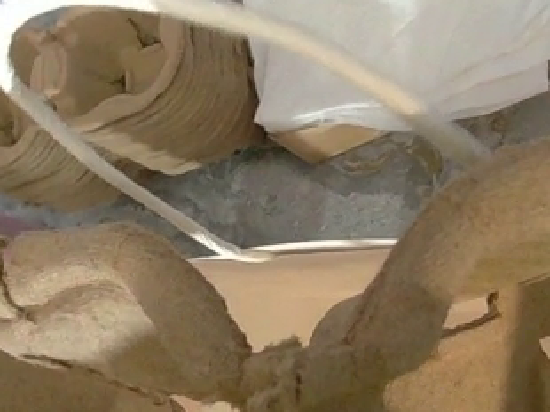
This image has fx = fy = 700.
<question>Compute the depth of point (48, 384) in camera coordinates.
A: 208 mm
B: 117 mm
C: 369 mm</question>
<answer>B</answer>
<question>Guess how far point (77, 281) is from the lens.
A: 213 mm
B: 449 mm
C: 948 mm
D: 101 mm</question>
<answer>D</answer>
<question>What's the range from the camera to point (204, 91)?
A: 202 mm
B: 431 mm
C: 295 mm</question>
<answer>B</answer>
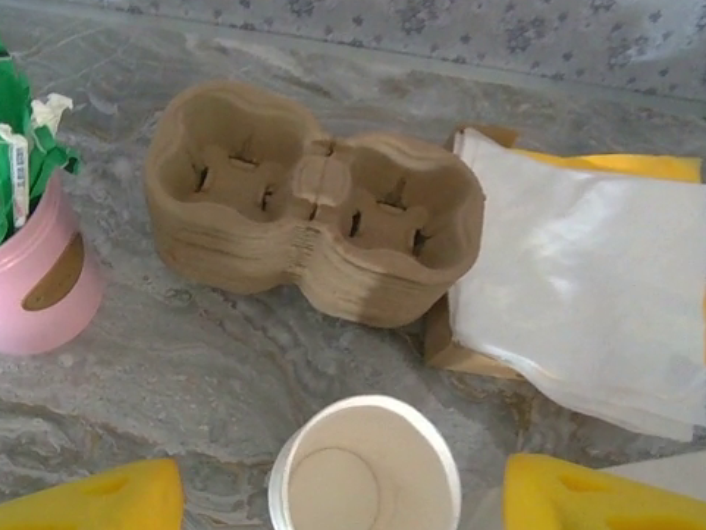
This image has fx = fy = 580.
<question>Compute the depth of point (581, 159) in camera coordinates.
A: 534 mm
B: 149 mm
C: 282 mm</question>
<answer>A</answer>
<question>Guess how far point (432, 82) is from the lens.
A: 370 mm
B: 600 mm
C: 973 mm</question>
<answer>B</answer>
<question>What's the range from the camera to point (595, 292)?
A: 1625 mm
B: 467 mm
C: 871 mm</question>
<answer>B</answer>
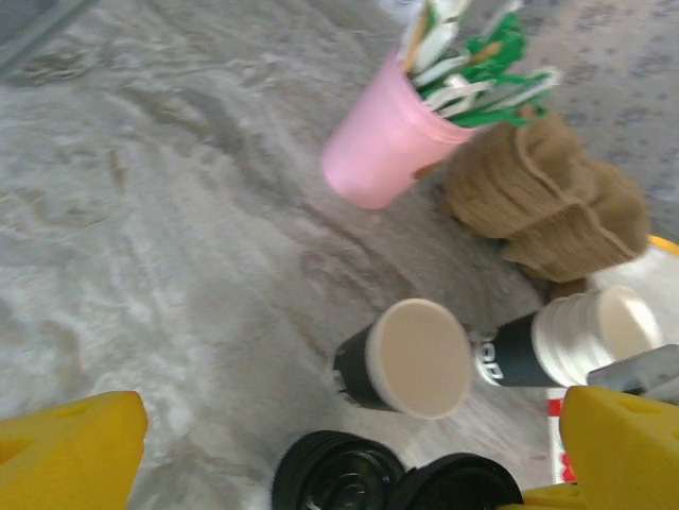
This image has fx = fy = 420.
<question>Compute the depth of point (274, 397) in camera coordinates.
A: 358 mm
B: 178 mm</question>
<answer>A</answer>
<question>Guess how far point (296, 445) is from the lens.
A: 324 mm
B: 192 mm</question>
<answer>A</answer>
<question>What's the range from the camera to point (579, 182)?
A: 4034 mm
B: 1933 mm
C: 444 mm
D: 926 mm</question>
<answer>C</answer>
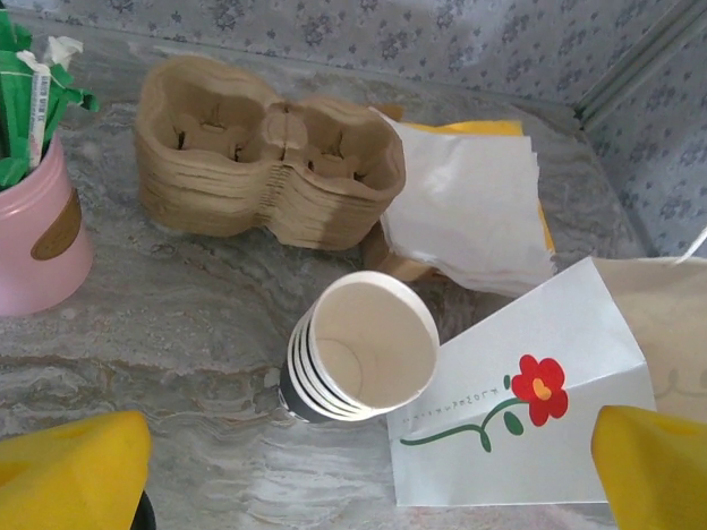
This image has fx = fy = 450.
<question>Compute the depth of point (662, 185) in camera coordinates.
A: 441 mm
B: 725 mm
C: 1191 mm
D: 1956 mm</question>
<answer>B</answer>
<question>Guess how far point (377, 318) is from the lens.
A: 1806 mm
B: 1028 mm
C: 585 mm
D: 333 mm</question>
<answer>D</answer>
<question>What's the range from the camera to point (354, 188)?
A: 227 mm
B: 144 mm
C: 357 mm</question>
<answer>C</answer>
